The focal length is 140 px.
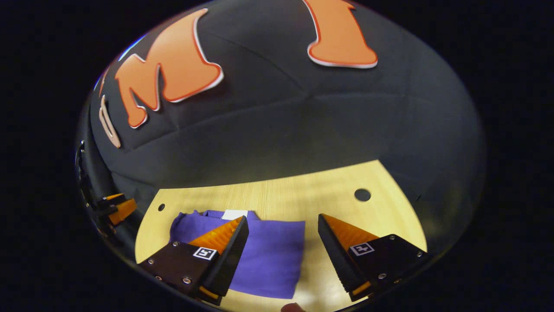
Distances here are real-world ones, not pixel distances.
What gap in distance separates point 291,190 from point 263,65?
38.7 centimetres

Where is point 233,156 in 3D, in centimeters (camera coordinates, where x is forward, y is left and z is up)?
(37.5, 12.6, 1.1)

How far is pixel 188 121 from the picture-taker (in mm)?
265

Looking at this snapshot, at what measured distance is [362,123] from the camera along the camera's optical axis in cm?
29.8

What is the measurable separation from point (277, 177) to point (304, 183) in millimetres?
97

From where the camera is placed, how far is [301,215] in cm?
34.7

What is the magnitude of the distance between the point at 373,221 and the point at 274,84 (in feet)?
1.392

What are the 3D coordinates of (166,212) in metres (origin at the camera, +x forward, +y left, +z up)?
(0.424, 0.490, -0.260)

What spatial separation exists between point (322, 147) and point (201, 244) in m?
0.360

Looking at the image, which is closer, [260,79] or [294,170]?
[260,79]

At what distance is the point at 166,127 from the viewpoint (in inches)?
10.33

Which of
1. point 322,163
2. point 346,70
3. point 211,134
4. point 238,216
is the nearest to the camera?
point 346,70

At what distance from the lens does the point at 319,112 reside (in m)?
0.277

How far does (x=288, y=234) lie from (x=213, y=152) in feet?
1.025

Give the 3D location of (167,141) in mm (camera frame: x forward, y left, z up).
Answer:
(301, 316, 60)

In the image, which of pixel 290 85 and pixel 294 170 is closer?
pixel 290 85

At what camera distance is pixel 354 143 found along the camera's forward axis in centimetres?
35.6

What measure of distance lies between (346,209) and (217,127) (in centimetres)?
40.3

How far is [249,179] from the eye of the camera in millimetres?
478

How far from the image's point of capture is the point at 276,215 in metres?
0.361

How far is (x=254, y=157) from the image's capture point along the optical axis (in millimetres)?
384

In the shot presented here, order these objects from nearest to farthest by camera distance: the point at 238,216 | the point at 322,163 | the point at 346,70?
1. the point at 346,70
2. the point at 238,216
3. the point at 322,163

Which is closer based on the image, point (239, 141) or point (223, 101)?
point (223, 101)
